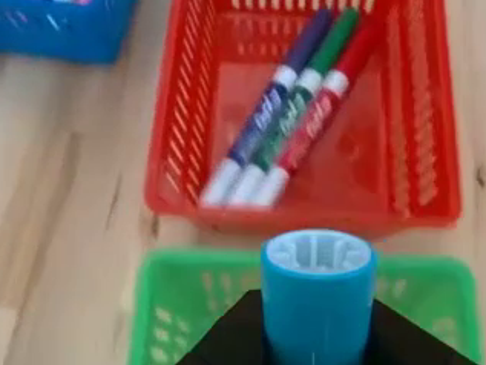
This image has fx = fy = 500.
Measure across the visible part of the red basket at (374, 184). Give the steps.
Real size ≈ 11.2 cm
Edges: (160, 90), (451, 90)
Apparent size = 451 − 160 = 291 px
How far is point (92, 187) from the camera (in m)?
0.240
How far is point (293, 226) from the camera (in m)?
0.183
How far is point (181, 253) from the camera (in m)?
0.170
